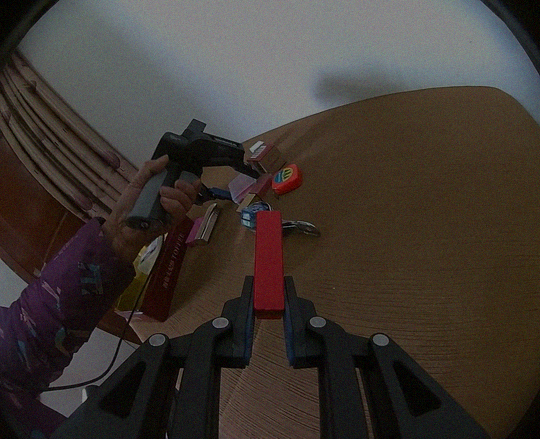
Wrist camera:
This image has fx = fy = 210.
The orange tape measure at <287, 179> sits 29 centimetres from the camera.
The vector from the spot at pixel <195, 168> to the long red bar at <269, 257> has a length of 22 centimetres.
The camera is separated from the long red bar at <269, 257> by 10 centimetres.
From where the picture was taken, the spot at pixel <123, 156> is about 88 centimetres away.
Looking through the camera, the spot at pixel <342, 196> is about 23 centimetres away.
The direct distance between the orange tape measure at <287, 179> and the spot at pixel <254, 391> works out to 27 centimetres.
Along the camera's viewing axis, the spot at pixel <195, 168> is 27 centimetres out.
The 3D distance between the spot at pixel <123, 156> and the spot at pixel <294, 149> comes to 102 centimetres.
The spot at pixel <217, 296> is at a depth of 26 centimetres.
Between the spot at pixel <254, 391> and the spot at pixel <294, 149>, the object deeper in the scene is the spot at pixel <294, 149>.
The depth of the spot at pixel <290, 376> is 15 centimetres.
